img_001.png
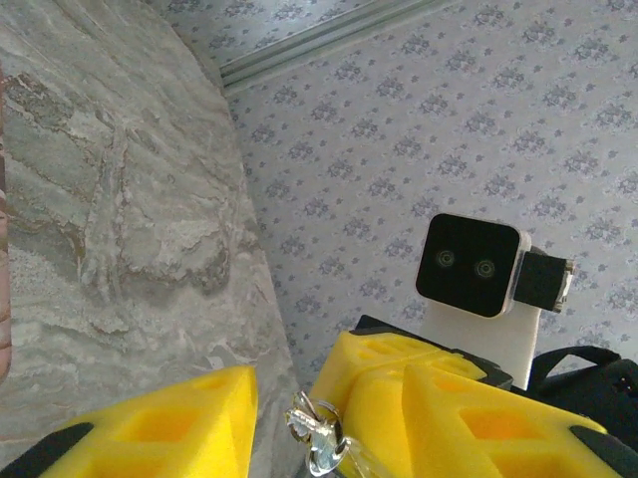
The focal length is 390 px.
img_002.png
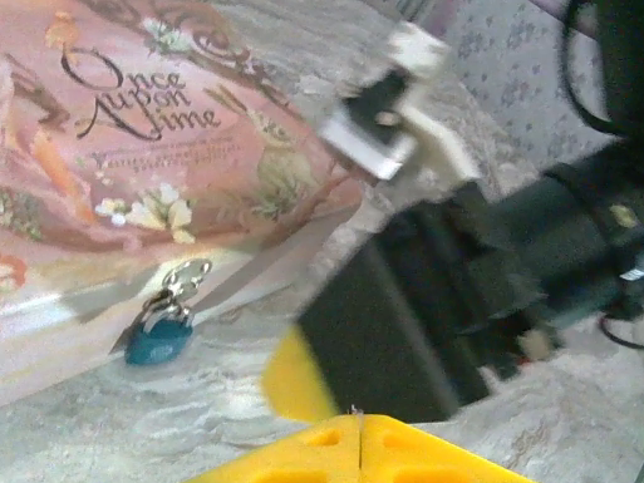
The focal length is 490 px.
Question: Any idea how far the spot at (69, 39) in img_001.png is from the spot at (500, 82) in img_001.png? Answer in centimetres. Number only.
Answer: 63.5

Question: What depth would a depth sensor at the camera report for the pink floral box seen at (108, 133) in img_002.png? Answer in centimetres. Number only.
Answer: 21.6

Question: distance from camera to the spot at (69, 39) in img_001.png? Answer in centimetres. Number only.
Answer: 38.3

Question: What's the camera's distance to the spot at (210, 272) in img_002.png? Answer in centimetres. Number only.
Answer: 22.3

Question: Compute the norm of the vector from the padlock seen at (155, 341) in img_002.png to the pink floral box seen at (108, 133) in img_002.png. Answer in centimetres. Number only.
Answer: 9.3

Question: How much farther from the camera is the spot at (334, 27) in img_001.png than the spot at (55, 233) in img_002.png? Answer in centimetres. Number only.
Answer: 54.7

